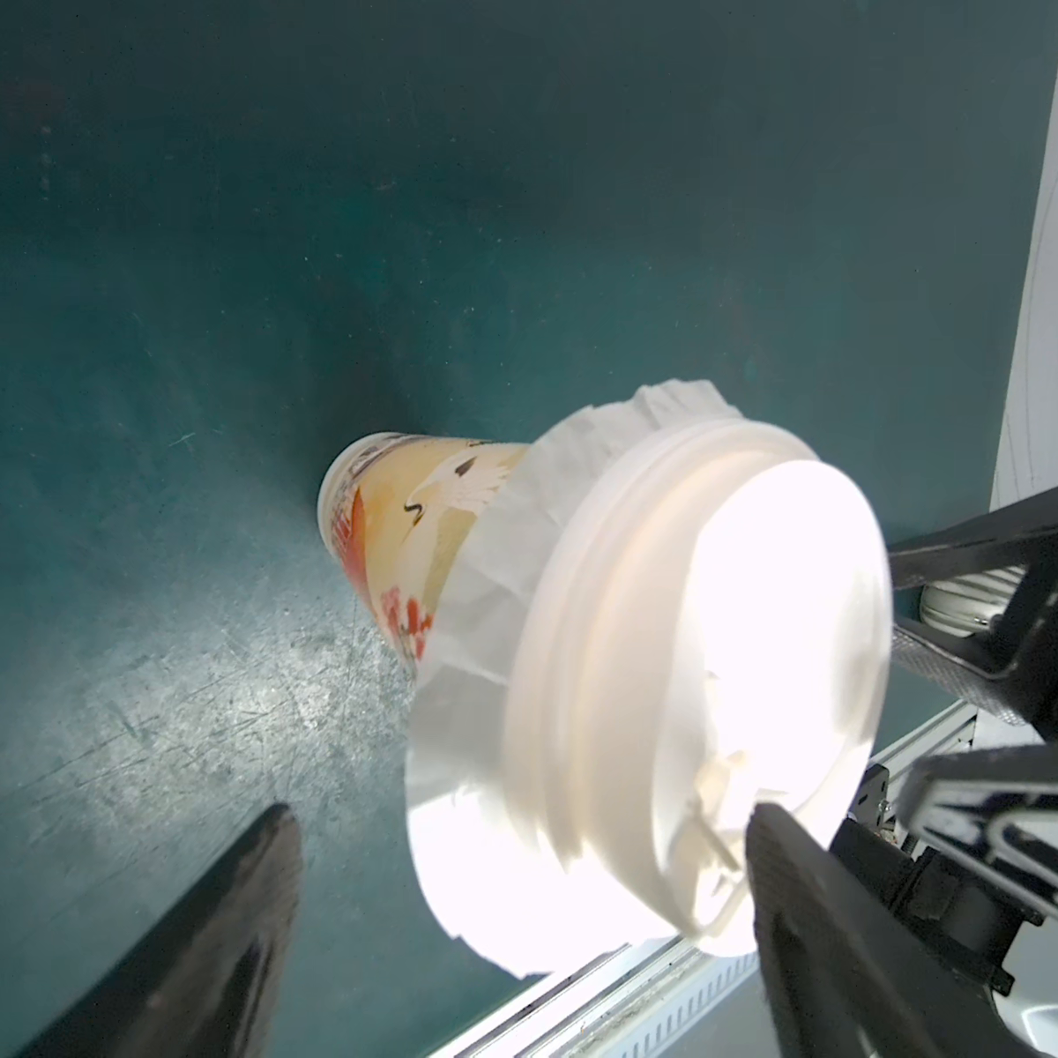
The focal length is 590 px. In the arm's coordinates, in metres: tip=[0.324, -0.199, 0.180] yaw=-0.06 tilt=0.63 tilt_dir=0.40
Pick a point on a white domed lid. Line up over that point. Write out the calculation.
White domed lid: at (690, 661)
Where the gripper would land: (523, 849)
Gap right in the picture ≈ 0.024 m
Gap up in the picture ≈ 0.029 m
Picture right, in the arm's axes = (cos(yaw), sin(yaw)) = (cos(-0.06), sin(-0.06)) = (0.998, -0.060)
Picture up, in the arm's axes = (-sin(yaw), cos(yaw)) = (0.060, 0.998)
Move = gap right × picture right + gap up × picture up = 0.024 × (0.998, -0.060) + 0.029 × (0.060, 0.998) = (0.026, 0.028) m
New position = tip + move = (0.324, -0.199) + (0.026, 0.028) = (0.350, -0.171) m
Distance to move = √(0.026² + 0.028²) = 0.038 m
Lined up to begin with (within 0.02 m)? 0.038 ≥ 0.02, so no
